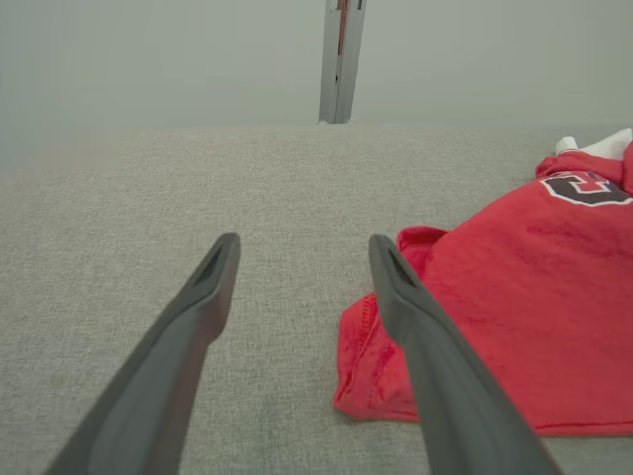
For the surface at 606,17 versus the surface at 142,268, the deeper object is the surface at 606,17.
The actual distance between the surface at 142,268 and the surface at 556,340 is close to 245 millimeters.
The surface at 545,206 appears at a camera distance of 208 millimeters.
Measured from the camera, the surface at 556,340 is 178 millimeters away.
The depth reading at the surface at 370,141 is 367 millimeters.
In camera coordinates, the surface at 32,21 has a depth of 520 millimeters.
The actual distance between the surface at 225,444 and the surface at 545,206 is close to 224 millimeters.
